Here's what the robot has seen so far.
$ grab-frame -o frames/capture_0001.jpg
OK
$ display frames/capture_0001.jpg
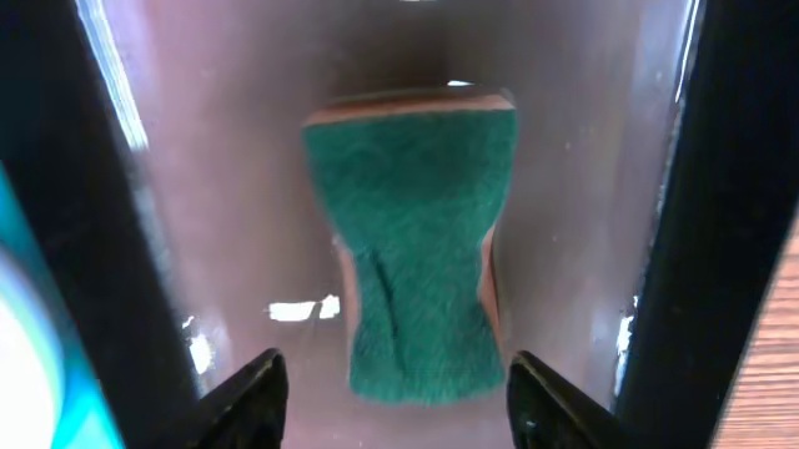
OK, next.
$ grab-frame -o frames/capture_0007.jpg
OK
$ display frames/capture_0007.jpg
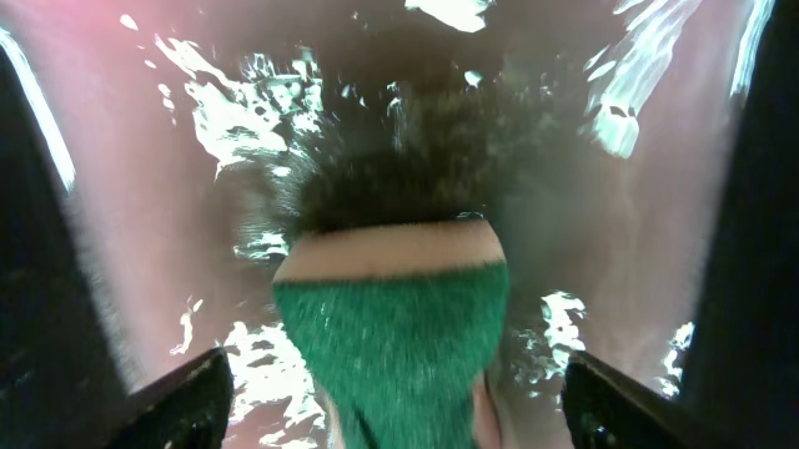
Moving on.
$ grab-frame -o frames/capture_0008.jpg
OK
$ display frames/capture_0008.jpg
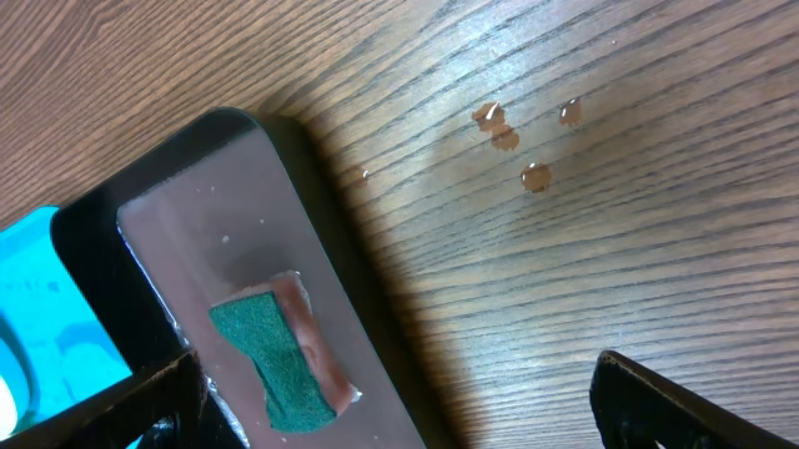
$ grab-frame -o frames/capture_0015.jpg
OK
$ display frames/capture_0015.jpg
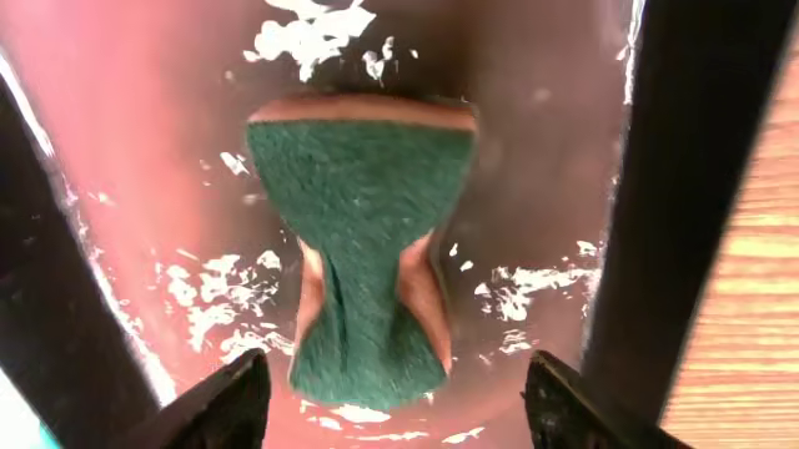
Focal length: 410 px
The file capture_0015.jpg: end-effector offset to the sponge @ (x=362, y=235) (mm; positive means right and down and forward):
-8, -27, 17
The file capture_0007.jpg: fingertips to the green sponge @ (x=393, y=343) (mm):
12
